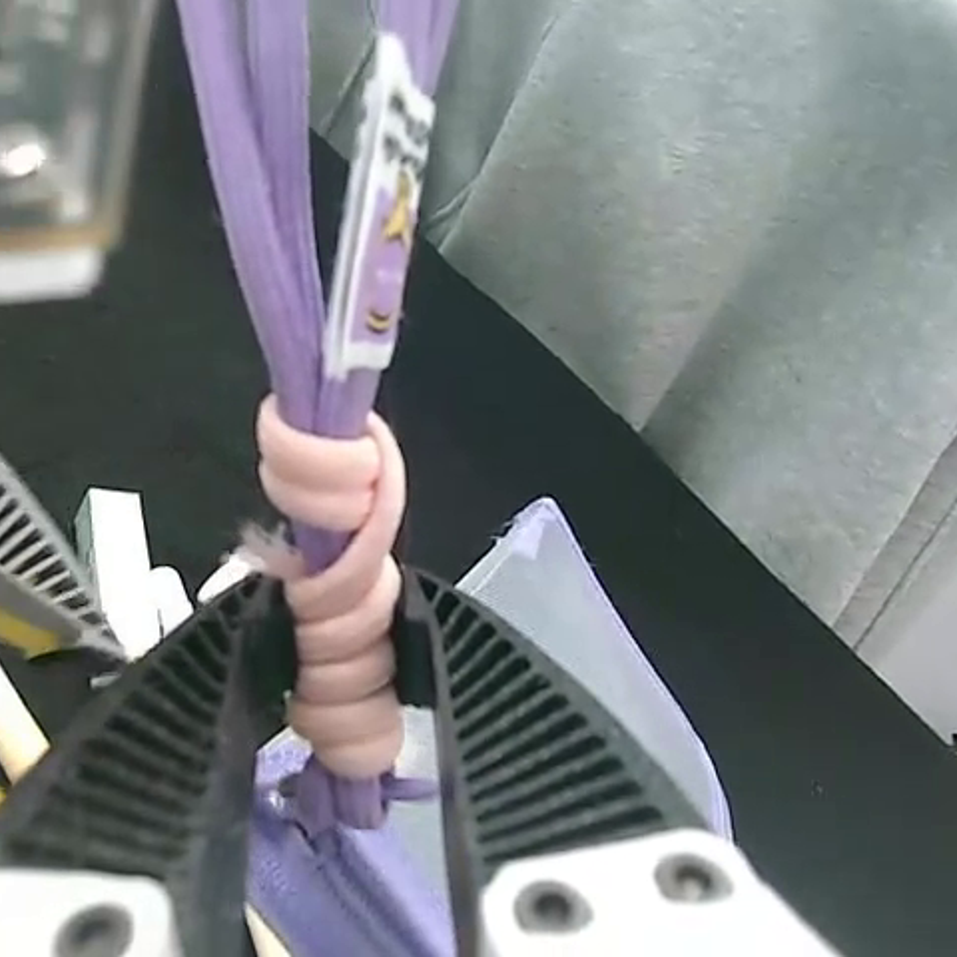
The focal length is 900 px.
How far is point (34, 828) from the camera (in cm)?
8.0
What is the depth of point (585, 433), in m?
0.492
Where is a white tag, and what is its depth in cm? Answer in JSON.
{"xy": [391, 150], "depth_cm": 10.2}
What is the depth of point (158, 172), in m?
0.462
